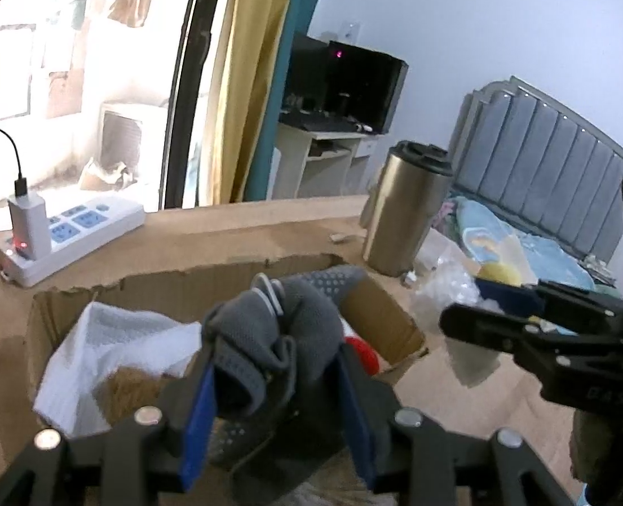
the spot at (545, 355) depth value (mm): 124
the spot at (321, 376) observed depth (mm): 108
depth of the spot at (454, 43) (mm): 1704
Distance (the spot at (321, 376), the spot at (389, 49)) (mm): 2193
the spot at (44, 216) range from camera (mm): 247
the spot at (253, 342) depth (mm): 105
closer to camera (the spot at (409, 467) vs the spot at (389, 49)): spot at (409, 467)
